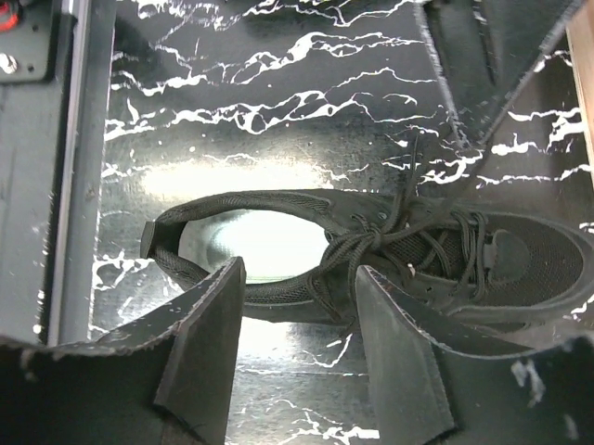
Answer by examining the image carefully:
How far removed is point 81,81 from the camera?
0.334 m

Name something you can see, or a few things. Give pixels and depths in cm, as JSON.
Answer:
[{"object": "knot", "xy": [377, 239], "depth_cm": 17.7}, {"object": "shoe", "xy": [390, 255], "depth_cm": 18.1}, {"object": "metal rail", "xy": [70, 167], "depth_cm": 32.1}]

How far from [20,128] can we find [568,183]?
467 mm

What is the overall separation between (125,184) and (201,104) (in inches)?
3.77

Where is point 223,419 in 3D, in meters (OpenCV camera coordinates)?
(-0.025, 0.061, 0.115)

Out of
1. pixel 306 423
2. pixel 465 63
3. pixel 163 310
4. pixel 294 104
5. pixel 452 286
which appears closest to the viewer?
pixel 163 310

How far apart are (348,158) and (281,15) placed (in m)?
0.146

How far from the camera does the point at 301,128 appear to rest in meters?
0.304

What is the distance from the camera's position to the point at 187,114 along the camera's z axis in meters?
0.315

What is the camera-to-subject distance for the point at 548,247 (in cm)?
20.9

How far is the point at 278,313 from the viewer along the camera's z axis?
202 millimetres

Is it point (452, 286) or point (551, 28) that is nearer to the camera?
point (551, 28)

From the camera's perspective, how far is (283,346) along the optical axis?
11.05 inches

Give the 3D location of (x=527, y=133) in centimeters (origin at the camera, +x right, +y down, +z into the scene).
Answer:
(18.1, -7.5, 28.7)

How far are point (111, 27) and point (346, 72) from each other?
0.225 metres

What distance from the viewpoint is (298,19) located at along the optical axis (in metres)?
0.319

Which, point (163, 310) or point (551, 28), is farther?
point (551, 28)

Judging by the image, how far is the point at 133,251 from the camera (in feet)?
0.990
